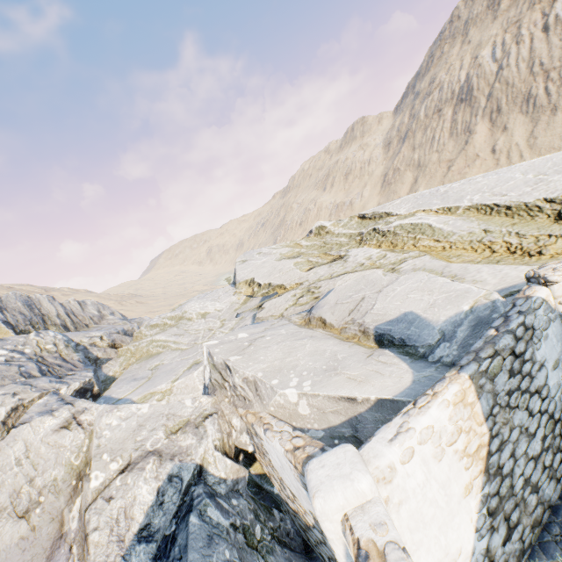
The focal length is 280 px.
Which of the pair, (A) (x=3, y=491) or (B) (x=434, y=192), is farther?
(B) (x=434, y=192)

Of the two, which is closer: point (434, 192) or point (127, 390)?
point (127, 390)

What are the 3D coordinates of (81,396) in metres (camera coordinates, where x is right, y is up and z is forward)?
(-7.50, -4.33, 10.55)

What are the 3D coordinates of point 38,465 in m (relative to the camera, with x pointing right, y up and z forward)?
(-5.24, -3.99, 6.06)

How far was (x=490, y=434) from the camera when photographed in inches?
167

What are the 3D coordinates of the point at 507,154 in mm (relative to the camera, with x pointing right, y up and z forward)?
(28013, 15611, 34812)

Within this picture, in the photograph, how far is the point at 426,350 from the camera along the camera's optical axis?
5887 millimetres

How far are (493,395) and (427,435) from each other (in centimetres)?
156

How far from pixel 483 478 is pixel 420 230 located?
29.9ft

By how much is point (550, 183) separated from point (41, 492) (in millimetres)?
16661

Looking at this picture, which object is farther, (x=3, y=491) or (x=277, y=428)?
(x=3, y=491)

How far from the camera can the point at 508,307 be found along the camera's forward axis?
544cm

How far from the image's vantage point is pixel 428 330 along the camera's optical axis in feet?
20.0

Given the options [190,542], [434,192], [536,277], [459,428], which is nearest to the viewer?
[459,428]

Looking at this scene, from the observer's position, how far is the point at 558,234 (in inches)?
343

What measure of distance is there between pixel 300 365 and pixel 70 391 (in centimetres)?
879

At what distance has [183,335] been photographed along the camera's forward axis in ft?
43.1

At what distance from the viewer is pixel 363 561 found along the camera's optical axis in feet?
8.11

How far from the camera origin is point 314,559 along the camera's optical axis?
555 cm

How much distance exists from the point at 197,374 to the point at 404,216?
10.5 meters

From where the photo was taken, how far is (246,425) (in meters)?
6.08

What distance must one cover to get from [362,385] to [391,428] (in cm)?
156

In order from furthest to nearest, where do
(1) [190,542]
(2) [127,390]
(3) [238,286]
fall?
(3) [238,286], (2) [127,390], (1) [190,542]
